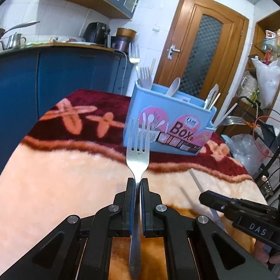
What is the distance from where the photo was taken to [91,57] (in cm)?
72.6

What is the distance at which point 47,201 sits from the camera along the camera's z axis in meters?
0.121

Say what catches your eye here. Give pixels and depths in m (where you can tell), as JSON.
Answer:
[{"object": "wooden door", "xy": [202, 50], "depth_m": 1.077}, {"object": "metal fork", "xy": [137, 155], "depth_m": 0.139}, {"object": "blue kitchen cabinet", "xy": [12, 97]}, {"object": "plush blanket", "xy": [55, 172], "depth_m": 0.159}, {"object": "blue utensil box", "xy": [170, 121], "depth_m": 0.226}, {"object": "white spoon", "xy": [174, 86], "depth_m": 0.233}]

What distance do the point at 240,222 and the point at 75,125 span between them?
1.048 ft

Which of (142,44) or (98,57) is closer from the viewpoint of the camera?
(98,57)

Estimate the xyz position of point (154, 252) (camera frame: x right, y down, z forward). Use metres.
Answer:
(0.016, 0.126, 0.108)

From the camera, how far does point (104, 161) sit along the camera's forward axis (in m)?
0.205

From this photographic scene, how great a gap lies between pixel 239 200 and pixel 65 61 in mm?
854

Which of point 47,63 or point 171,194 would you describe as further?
point 47,63

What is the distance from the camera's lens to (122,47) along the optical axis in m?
1.150

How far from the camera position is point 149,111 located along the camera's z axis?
0.214 meters

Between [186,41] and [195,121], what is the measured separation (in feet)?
4.517

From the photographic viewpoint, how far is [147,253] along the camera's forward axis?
0.106m

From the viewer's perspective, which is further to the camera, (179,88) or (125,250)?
(179,88)

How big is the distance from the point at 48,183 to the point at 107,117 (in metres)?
0.223

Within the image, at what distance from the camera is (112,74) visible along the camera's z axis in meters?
1.097

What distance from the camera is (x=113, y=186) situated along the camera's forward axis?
0.568 feet

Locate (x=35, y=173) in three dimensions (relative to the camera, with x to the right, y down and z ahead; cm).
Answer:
(-15.3, 4.6, 14.4)
